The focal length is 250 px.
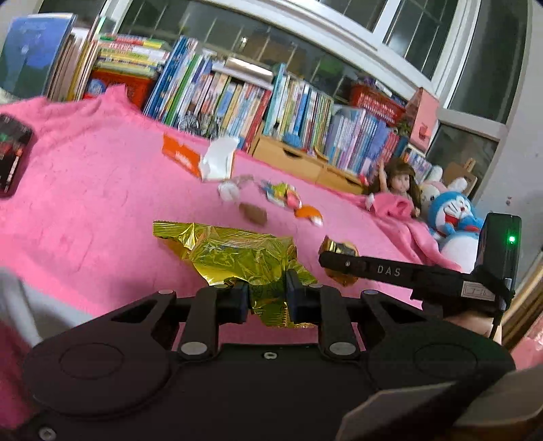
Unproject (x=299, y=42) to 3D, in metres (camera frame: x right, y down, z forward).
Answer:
(0.126, -0.704, 0.864)

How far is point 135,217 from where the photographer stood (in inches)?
10.98

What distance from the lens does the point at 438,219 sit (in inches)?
24.81

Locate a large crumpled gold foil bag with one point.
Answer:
[234, 254]

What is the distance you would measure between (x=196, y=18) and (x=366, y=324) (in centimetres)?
116.0

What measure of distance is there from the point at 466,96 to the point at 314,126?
828 millimetres

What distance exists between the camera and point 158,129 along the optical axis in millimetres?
640

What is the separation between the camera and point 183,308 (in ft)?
0.292

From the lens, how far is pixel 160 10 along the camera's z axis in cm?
74.3

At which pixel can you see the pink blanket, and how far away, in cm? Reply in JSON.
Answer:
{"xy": [102, 190], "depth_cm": 29.0}

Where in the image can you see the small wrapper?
(341, 246)

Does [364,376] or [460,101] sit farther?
[460,101]

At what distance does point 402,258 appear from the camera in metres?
0.570

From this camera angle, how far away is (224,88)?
28.41 inches

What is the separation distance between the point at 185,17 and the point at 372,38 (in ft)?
2.540

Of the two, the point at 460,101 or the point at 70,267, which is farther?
the point at 460,101

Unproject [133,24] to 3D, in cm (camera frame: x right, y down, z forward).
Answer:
(-59.5, -83.0, 75.3)

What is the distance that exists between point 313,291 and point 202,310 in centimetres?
4.5

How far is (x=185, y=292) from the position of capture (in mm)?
223

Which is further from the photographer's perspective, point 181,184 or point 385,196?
point 385,196
